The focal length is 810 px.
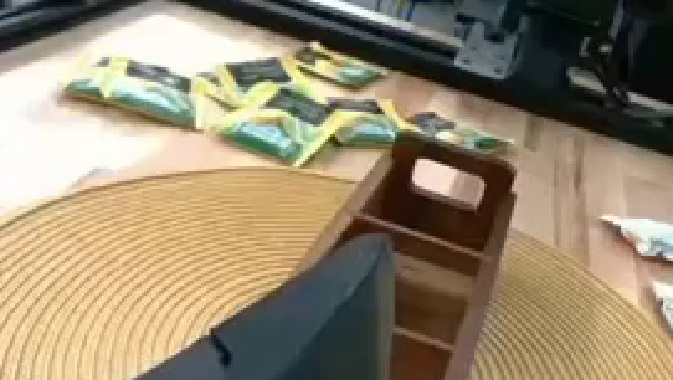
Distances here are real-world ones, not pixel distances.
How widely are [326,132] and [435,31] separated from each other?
0.858ft

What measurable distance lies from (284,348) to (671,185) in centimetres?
61.0

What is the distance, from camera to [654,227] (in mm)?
533

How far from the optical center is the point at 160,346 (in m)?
0.34

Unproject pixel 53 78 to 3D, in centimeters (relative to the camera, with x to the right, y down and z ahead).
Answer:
(-17.2, -7.1, 54.9)

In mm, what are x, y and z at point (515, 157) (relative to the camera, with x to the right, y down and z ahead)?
(135, -24, 602)

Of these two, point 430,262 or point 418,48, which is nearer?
point 430,262

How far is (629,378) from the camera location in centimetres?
36.9

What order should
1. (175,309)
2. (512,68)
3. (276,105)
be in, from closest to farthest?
(175,309) < (276,105) < (512,68)

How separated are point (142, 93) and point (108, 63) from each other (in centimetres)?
5.4

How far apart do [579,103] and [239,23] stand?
12.25 inches

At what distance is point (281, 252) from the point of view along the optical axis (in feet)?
1.37

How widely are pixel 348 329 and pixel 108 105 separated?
0.47m

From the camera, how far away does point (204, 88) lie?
58.2 cm

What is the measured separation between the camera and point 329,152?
0.54 m

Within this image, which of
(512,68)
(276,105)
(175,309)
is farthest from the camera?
(512,68)

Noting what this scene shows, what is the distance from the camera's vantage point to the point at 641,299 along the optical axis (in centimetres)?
44.9

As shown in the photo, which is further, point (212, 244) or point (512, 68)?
point (512, 68)

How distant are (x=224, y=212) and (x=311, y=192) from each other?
0.06 meters

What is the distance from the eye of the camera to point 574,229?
1.674 ft

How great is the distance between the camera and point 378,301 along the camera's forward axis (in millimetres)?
95

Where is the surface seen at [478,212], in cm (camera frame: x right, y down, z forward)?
(7.3, 1.2, 41.4)
